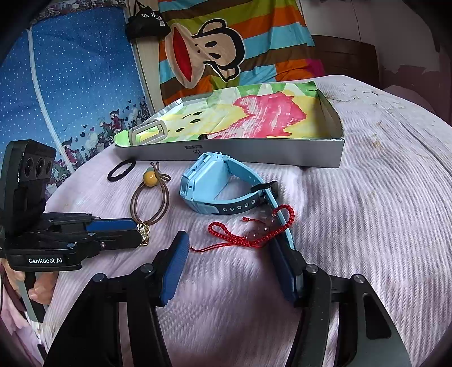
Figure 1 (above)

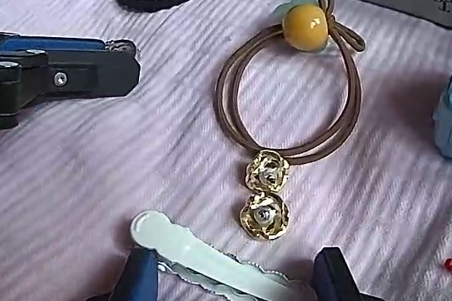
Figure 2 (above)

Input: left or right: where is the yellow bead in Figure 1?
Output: left
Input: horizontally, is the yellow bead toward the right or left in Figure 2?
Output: right
